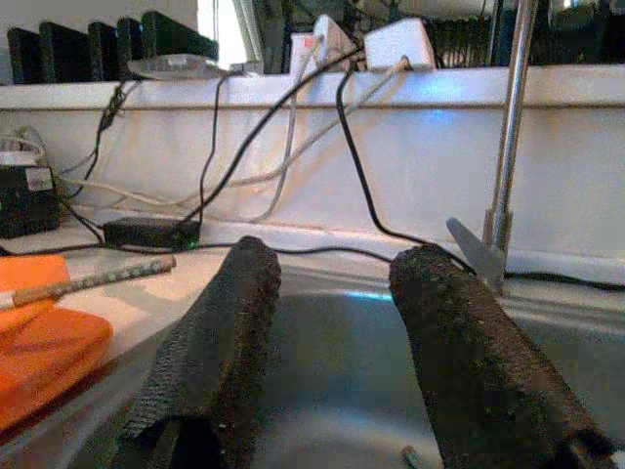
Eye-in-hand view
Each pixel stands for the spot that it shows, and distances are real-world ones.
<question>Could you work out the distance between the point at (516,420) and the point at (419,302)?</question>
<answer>3.4 centimeters</answer>
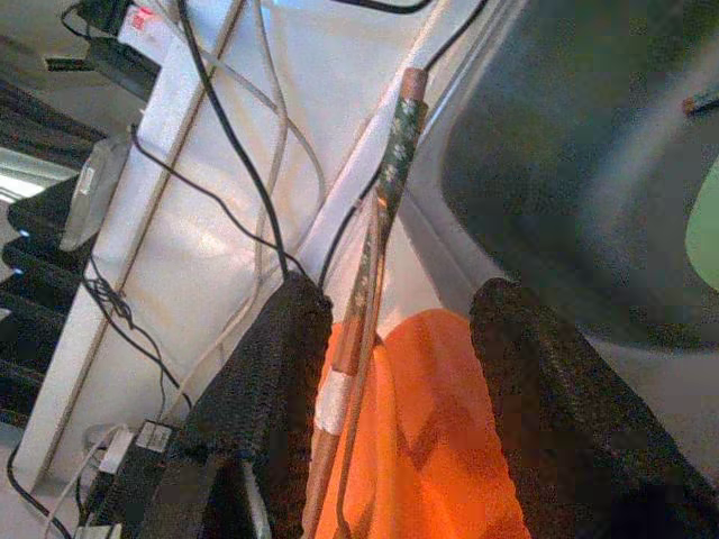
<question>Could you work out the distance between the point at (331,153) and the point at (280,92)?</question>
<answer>10.0 centimeters</answer>
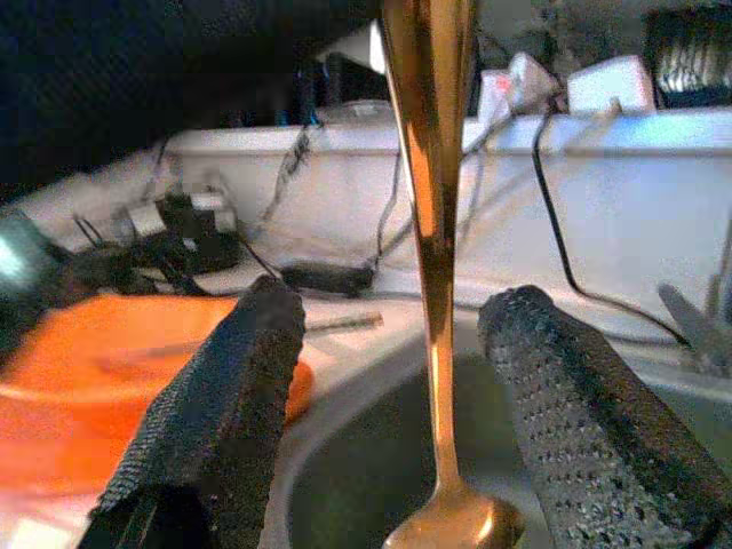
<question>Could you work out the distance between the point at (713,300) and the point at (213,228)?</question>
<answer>67.8 centimeters</answer>
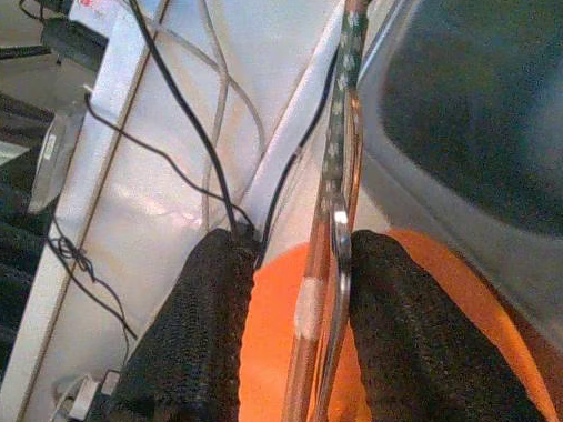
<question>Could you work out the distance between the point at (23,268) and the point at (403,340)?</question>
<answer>68.1 centimeters</answer>
